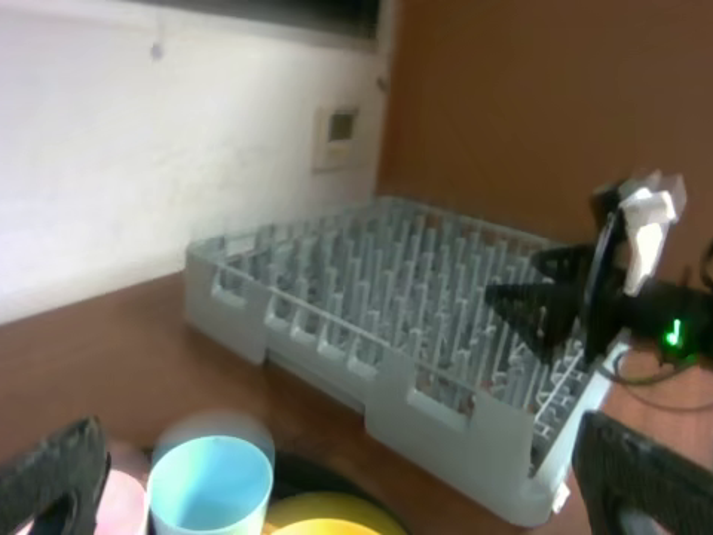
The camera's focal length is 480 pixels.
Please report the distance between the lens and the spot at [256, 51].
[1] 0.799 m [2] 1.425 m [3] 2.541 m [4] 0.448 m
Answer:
1
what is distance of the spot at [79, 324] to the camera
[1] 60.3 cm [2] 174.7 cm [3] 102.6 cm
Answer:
1
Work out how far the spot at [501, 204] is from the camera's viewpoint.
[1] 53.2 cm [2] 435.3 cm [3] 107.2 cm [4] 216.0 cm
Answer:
3
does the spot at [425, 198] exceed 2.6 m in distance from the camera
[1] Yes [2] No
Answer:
2
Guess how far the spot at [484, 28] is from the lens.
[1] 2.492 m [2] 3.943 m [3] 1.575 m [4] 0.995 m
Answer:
4
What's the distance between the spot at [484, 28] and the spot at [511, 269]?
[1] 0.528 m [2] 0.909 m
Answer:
1
